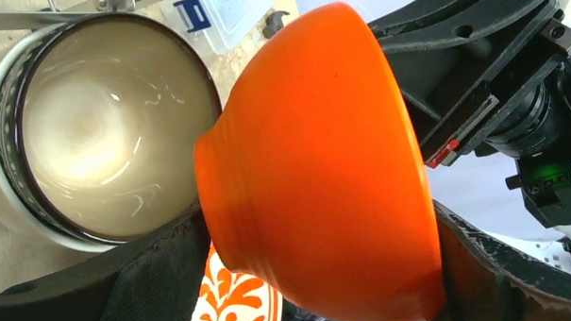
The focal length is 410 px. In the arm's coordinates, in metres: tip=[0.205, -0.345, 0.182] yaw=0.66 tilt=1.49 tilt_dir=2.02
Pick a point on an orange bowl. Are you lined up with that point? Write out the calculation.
Orange bowl: pixel (310, 173)
Where the gripper would land if lowered straight down: (5, 252)
Offset right in the image ≈ -0.047 m (measured in the arm's xy plane; from this camera angle, the point appears right of the landing spot)
Offset up in the image ≈ -0.009 m (measured in the arm's xy plane; from this camera angle, the point appears above the landing spot)
Image right, in the arm's axes = (cos(yaw), sin(yaw)) = (cos(0.66), sin(0.66)) = (0.790, 0.613)
Image up, in the arm's axes = (-sin(yaw), cos(yaw)) = (-0.613, 0.790)
Move = offset right × image right + offset up × image up = -0.047 × (0.790, 0.613) + (-0.009) × (-0.613, 0.790) = (-0.032, -0.036) m
Goal = tip + move = (0.205, -0.345) + (-0.032, -0.036) = (0.173, -0.381) m
Length of the move = √((-0.032)² + (-0.036)²) = 0.048 m
Lined up (within 0.02 m)? 0.048 ≥ 0.02, so no
